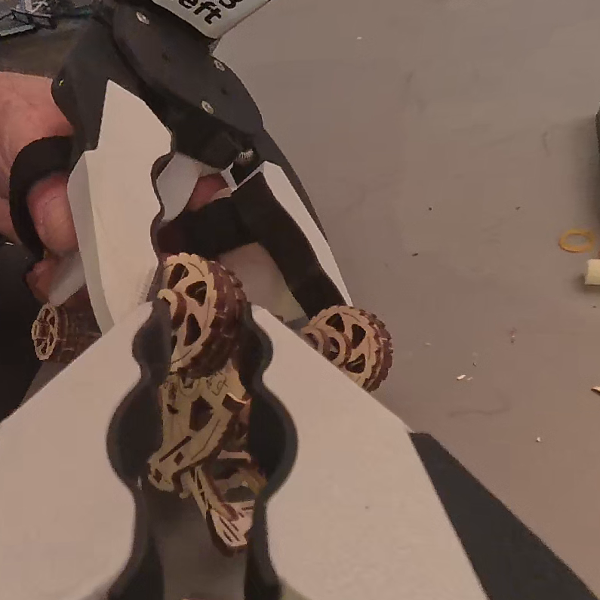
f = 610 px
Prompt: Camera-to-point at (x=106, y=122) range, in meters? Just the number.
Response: 0.184

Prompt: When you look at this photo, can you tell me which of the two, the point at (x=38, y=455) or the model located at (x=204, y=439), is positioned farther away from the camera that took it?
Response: model located at (x=204, y=439)

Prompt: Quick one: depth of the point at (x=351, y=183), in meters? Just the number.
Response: 0.342

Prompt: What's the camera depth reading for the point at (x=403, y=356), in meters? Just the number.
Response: 0.246

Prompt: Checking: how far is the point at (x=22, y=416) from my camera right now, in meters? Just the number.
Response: 0.089

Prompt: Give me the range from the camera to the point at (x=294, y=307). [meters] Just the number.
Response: 0.250

